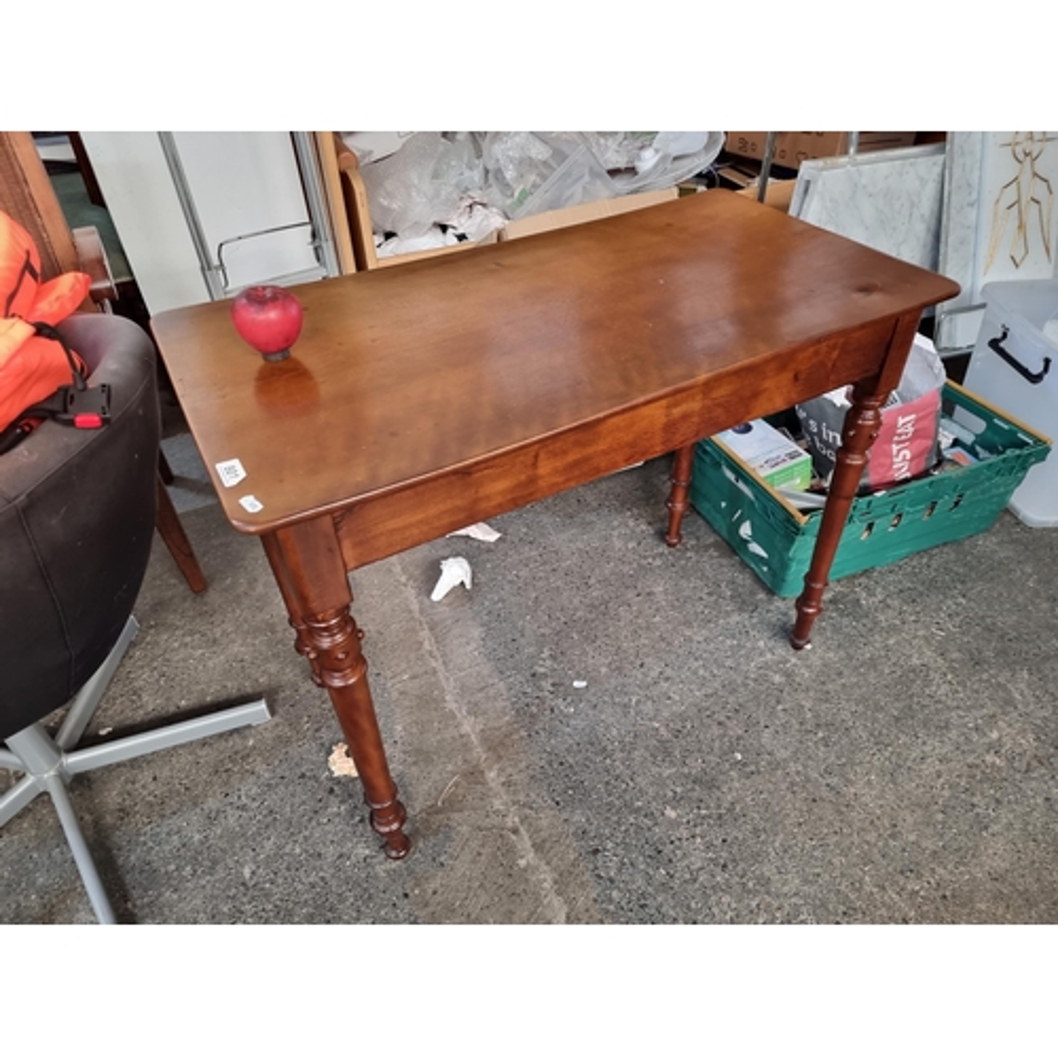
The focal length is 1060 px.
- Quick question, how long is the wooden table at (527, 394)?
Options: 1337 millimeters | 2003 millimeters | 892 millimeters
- 892 millimeters
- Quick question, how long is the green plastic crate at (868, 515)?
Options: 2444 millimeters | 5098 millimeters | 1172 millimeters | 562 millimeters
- 562 millimeters
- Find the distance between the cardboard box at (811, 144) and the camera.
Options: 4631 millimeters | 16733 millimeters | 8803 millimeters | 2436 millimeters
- 2436 millimeters
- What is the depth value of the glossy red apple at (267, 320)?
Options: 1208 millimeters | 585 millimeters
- 1208 millimeters
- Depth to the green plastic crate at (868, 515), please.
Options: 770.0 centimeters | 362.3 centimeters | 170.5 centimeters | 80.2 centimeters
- 170.5 centimeters
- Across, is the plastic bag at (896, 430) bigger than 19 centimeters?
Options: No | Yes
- Yes
